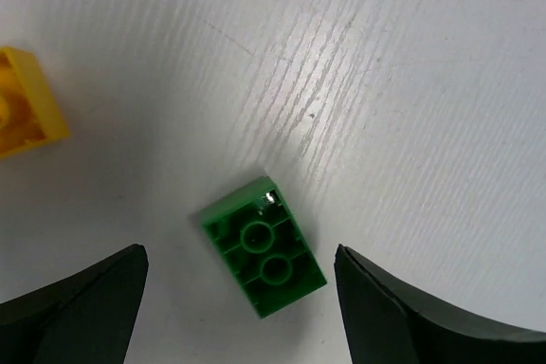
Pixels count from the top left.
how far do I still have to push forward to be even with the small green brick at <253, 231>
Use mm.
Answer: ~6 mm
